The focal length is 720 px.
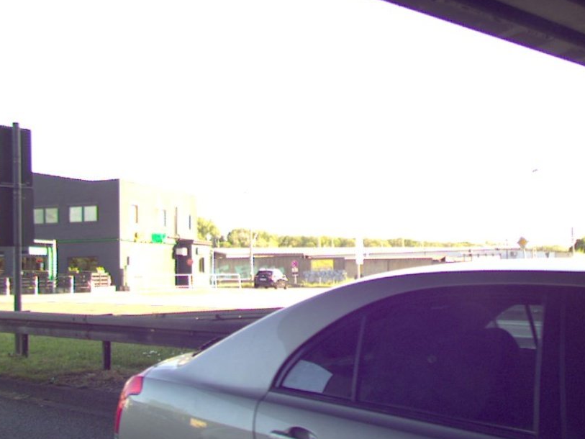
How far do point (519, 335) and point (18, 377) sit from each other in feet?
23.9

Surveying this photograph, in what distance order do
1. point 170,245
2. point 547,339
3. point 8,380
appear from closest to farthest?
point 547,339 < point 8,380 < point 170,245

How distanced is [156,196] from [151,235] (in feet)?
9.42

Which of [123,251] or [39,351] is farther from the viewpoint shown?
[123,251]

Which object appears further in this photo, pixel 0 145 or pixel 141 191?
pixel 141 191

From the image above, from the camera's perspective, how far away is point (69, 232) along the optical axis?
50.2 m

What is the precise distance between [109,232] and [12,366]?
40179mm

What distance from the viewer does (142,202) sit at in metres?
51.5

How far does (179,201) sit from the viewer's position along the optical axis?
56278mm

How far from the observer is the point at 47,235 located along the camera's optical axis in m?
50.7

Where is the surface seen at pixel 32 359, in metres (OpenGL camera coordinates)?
(-3.90, -2.07, -11.09)

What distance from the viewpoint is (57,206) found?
50.7 metres

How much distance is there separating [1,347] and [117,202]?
36.8 meters

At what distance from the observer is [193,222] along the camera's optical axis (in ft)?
191

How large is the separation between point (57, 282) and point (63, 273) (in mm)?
3704

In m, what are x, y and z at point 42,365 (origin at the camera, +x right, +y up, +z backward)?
(-3.37, -1.93, -9.95)

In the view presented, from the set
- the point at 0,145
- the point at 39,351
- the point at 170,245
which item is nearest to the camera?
the point at 0,145

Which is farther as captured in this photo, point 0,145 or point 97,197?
point 97,197

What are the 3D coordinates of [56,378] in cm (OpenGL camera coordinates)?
(-282, -188, -883)

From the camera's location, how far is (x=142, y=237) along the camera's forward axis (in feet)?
167

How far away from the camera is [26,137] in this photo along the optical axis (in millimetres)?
11733

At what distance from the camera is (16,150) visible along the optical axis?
11426 millimetres

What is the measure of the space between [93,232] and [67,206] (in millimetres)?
2688
